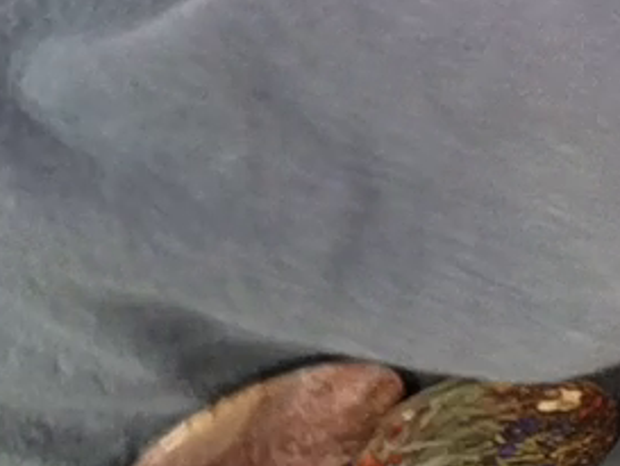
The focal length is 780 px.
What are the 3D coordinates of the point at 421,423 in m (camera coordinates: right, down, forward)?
(0.018, 0.030, 0.119)

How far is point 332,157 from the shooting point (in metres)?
0.06

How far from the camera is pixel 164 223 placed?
0.195 feet

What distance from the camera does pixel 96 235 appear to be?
0.195ft

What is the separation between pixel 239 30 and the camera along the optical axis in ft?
0.18

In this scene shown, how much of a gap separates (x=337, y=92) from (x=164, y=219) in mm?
17

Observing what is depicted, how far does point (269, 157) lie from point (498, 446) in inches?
3.26

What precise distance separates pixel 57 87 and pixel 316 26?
2.0 cm

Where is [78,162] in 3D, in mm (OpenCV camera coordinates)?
(-17, -5, 56)

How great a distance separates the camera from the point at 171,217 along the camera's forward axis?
5.9cm

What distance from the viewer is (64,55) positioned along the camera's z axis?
0.05 m

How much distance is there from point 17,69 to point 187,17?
0.043 ft

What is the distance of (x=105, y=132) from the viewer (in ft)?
0.18

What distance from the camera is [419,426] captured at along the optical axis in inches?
4.67

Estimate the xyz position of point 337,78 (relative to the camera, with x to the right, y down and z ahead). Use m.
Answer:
(0.002, -0.012, 0.059)

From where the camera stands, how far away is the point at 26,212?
0.06 metres
